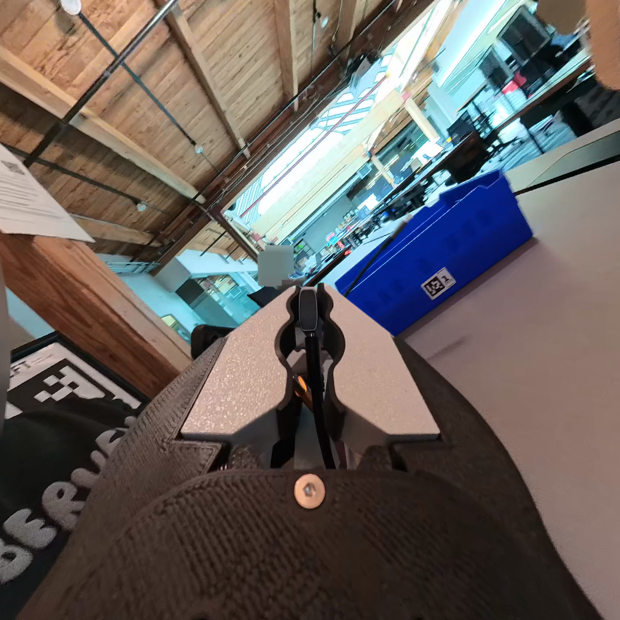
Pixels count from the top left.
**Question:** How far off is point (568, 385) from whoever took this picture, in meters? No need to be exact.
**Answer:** Roughly 0.17 meters from the viewpoint.

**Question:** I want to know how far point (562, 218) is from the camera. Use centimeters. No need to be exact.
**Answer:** It's roughly 33 centimeters from the lens.

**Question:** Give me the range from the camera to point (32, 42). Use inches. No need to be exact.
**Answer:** Roughly 76 inches from the viewpoint.

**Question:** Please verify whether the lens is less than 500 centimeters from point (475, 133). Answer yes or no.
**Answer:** yes

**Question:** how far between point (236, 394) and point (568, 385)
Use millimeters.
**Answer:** About 217 millimeters, straight-line.

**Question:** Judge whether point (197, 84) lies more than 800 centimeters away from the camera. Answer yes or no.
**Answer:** no

